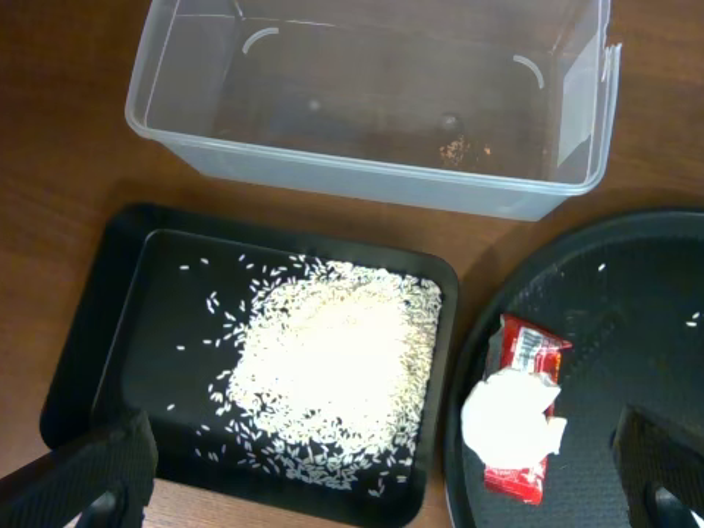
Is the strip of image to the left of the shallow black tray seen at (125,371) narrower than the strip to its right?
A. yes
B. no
A. yes
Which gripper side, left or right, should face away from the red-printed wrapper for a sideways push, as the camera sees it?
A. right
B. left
B. left
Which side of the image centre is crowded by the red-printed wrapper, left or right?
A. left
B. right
B. right
